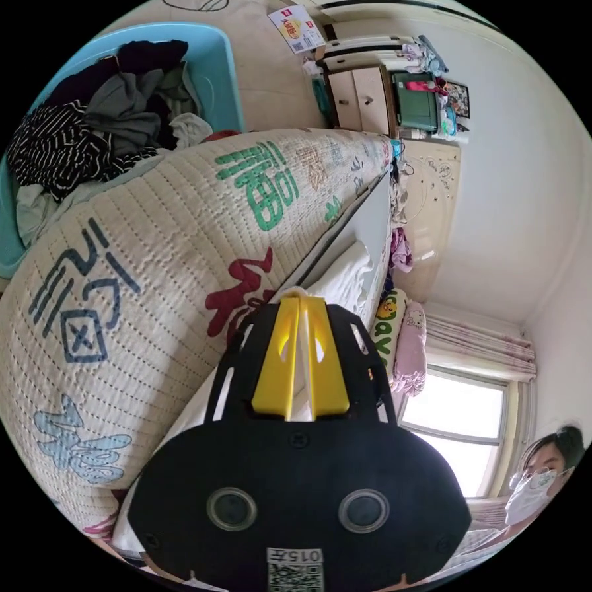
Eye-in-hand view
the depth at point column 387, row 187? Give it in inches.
33.9 in.

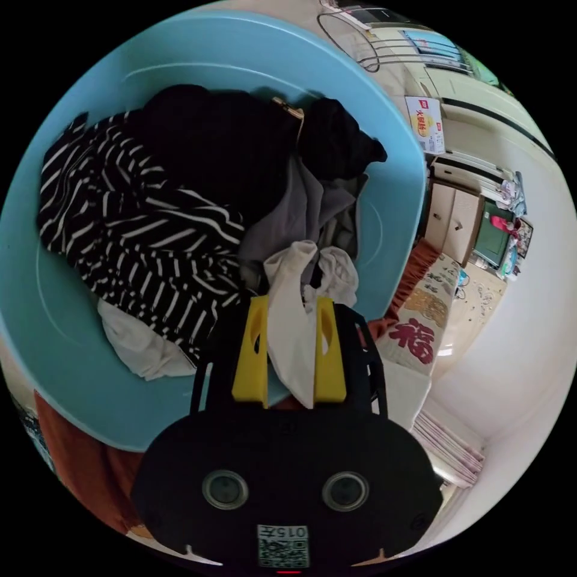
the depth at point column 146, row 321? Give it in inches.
6.1 in.

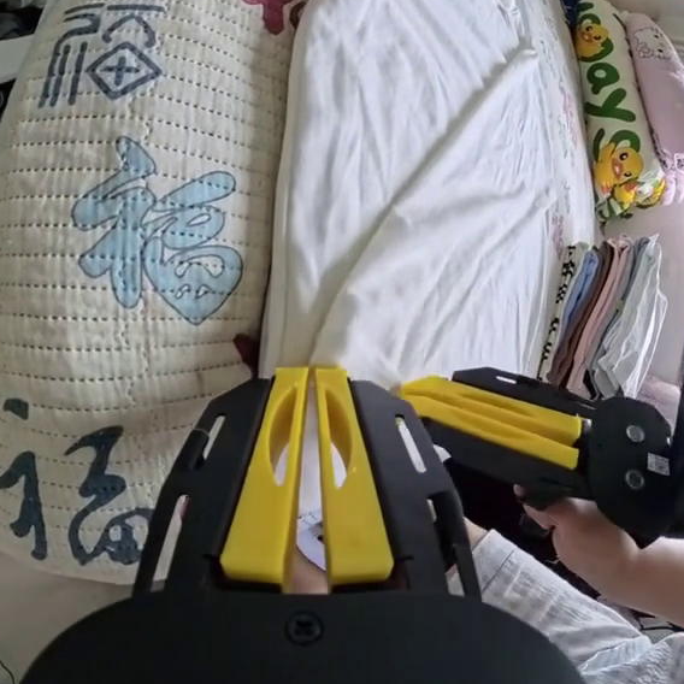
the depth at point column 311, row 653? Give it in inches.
1.5 in.

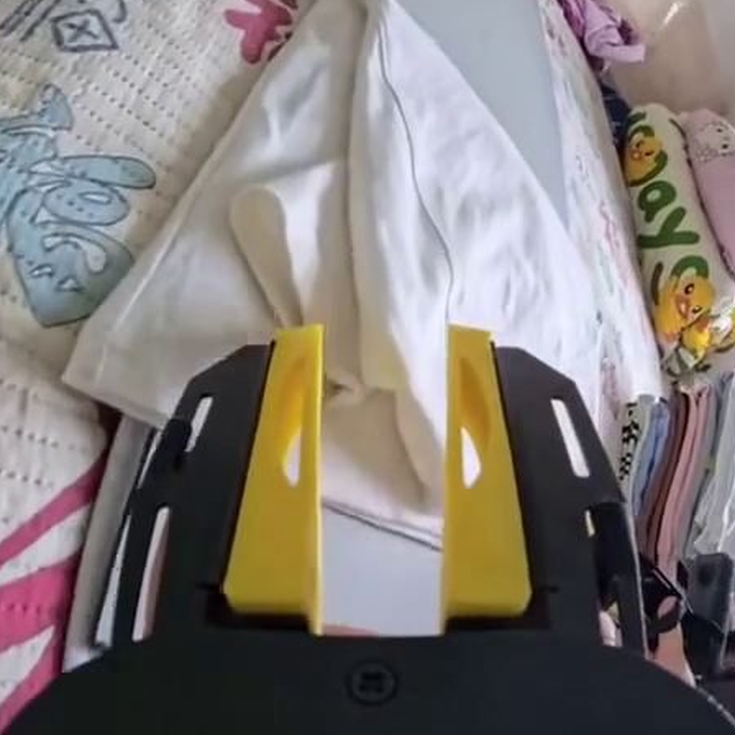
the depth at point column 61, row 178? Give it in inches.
5.5 in.

